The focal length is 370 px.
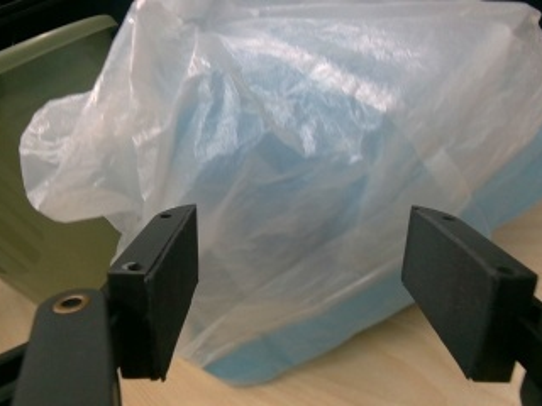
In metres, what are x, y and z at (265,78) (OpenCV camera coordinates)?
(-0.003, -0.050, 0.146)

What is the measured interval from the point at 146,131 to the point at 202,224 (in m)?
0.041

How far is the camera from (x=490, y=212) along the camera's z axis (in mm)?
167

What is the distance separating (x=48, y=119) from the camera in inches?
5.86

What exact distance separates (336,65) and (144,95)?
7.6cm

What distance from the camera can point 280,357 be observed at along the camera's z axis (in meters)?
0.189

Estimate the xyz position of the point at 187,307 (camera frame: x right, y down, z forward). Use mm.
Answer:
(-21, 26, 92)

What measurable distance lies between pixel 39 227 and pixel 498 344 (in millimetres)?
266

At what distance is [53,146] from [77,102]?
0.026 m

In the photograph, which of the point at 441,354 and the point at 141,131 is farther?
the point at 441,354

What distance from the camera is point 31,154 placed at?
0.139m

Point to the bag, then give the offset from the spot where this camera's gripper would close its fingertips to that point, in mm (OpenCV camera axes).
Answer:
(314,144), offset (9, -29, 27)

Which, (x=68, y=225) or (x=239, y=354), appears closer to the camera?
(x=239, y=354)

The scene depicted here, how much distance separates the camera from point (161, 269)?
0.073m

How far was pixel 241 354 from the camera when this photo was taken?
0.187m

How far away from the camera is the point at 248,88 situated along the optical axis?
0.141 m

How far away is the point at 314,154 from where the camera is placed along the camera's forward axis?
0.140 meters

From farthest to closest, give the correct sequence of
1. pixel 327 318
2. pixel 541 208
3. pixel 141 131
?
pixel 541 208 → pixel 327 318 → pixel 141 131
